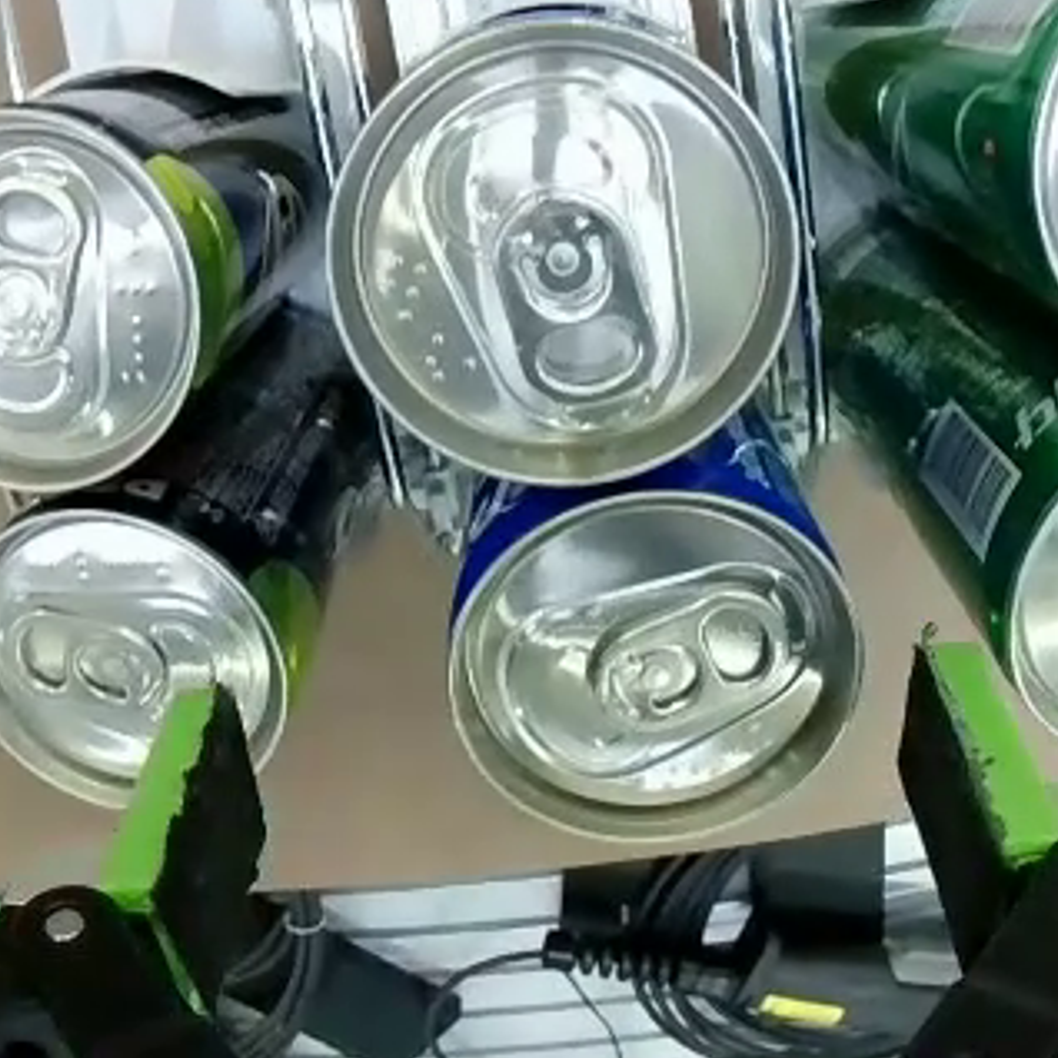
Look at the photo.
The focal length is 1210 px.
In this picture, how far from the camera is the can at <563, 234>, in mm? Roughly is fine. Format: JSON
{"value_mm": 126}
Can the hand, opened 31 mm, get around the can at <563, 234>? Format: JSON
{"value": false}
